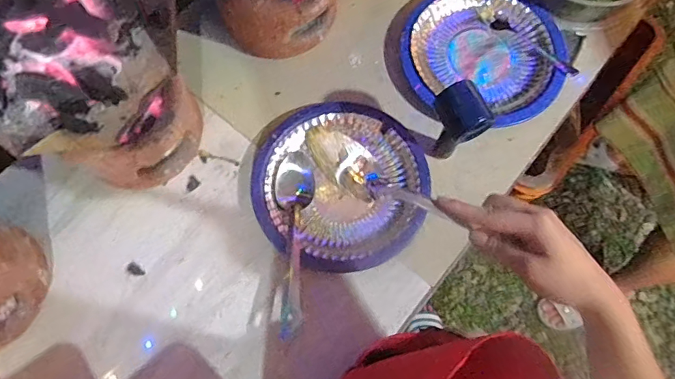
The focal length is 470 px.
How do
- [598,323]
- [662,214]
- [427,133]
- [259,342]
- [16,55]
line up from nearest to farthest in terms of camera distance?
[598,323] < [16,55] < [259,342] < [427,133] < [662,214]

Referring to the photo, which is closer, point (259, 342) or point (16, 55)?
point (16, 55)

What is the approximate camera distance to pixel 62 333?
2.032 ft

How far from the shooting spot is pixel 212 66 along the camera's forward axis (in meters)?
0.750

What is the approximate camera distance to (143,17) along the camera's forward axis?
1.729 feet

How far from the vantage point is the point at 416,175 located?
2.198ft

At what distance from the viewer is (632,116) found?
0.870 m

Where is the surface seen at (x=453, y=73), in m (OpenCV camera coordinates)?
(0.180, -0.179, 0.723)

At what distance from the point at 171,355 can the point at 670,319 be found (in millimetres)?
1377

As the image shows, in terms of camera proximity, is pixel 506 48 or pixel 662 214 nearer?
pixel 506 48

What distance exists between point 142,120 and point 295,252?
0.268 metres

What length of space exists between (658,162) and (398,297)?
584 mm

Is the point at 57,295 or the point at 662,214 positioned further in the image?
the point at 662,214

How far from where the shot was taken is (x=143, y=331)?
62.8 centimetres

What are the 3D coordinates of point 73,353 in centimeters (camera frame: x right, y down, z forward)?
(-34.7, 21.5, 61.2)

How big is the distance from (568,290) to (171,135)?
1.600 feet

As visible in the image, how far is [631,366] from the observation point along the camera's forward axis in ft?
1.209

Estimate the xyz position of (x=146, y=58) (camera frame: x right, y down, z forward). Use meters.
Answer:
(-0.212, -0.145, 0.516)

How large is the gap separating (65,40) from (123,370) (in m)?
0.411

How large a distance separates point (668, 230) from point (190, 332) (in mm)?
865

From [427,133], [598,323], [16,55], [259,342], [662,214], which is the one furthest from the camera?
[662,214]

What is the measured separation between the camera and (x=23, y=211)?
0.669 metres

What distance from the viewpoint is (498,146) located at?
70.7 cm
